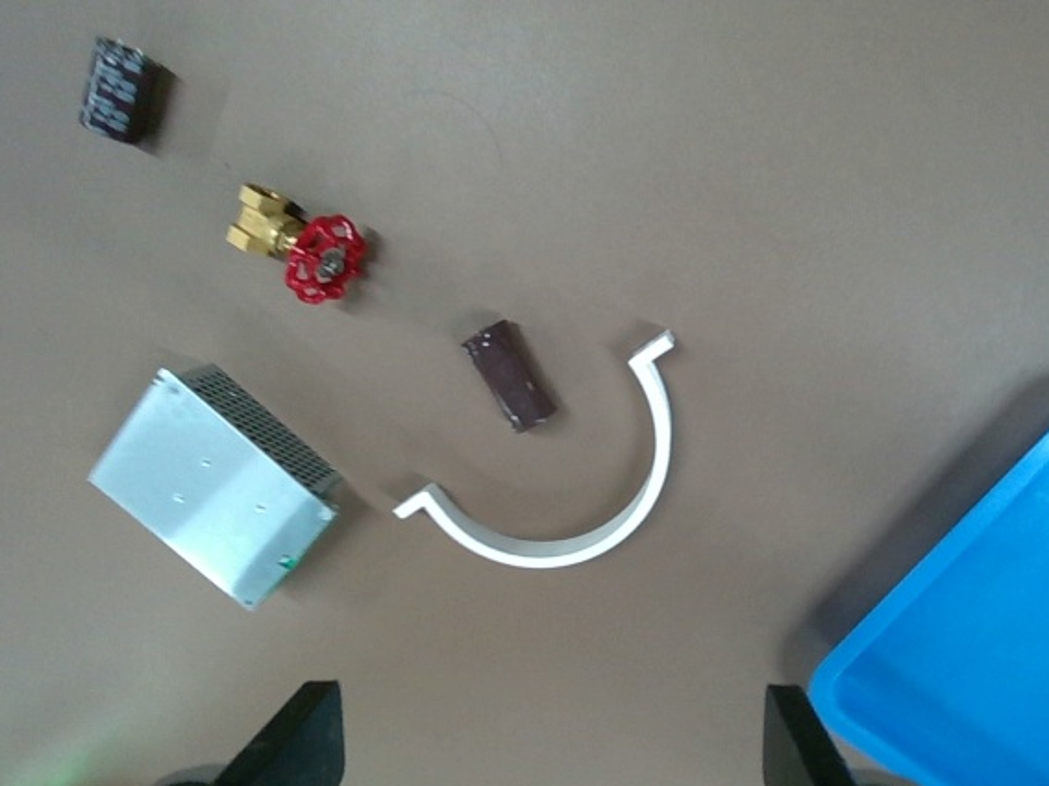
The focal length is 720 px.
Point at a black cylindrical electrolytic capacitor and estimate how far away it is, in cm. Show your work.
Position in the image: (117, 93)
Opposite edges: (110, 137), (130, 47)
Size in the image = √((130 - 110)² + (137 - 47)²) = 92 px
Actual size ≈ 4.8 cm
Depth = focal length · actual size / size in the image = 720 · 4.8 / 92 = 37.6 cm
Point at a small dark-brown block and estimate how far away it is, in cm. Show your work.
Position in the image: (509, 378)
Opposite edges: (483, 329), (539, 422)
Size in the image = √((539 - 483)² + (422 - 329)²) = 109 px
Actual size ≈ 6.2 cm
Depth = focal length · actual size / size in the image = 720 · 6.2 / 109 = 41.0 cm
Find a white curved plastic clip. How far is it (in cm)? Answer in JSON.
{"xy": [594, 542], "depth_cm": 43.6}
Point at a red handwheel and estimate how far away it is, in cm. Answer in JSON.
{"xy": [304, 248], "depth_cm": 37.7}
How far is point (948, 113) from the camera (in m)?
0.366
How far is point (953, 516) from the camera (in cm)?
42.9
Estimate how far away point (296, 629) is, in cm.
50.5
